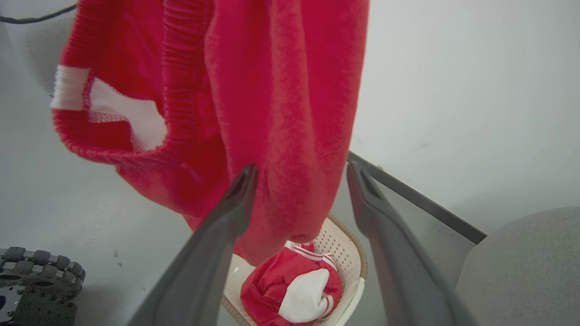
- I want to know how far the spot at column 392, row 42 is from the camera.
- The camera is 49 centimeters from the spot at column 392, row 42.
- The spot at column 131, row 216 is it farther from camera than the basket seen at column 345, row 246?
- yep
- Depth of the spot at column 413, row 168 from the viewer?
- About 59 centimeters.
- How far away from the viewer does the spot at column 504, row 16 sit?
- It's 34 centimeters away.
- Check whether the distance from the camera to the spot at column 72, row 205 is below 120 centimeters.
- yep
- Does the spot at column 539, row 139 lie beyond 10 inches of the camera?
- yep
